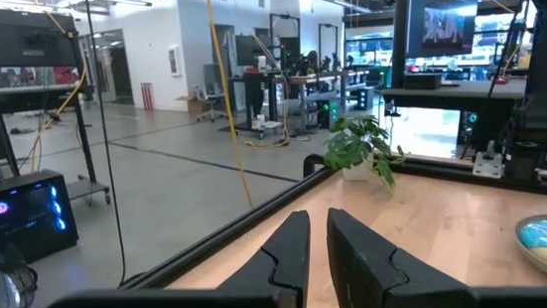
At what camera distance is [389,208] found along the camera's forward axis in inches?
21.94

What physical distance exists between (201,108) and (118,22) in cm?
199.1

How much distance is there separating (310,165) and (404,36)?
0.63m

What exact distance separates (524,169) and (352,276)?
0.71m

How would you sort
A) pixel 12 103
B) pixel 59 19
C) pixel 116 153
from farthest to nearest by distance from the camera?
1. pixel 116 153
2. pixel 59 19
3. pixel 12 103

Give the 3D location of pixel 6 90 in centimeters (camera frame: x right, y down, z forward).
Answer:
(-179.9, -42.4, 222.6)

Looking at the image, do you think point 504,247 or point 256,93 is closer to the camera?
point 504,247

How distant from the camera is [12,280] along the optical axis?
4.859 feet

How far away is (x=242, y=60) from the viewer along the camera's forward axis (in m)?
4.84

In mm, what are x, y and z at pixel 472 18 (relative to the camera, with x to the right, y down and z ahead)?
(849, -579, 1343)

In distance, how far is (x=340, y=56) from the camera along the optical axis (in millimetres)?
4844

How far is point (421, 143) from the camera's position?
298.2cm

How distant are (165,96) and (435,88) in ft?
17.67

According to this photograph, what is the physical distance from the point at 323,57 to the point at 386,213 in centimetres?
480.3

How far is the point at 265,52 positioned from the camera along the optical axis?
15.250ft

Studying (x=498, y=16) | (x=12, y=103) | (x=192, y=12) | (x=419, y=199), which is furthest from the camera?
(x=192, y=12)

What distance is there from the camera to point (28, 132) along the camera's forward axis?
12.938ft

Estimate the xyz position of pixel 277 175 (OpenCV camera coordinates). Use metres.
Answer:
(0.041, 0.208, 3.104)

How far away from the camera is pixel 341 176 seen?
2.375 ft

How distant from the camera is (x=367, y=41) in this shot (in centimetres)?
462.5

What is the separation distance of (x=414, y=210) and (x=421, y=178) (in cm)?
16.9

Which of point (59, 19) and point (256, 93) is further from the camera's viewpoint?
point (256, 93)
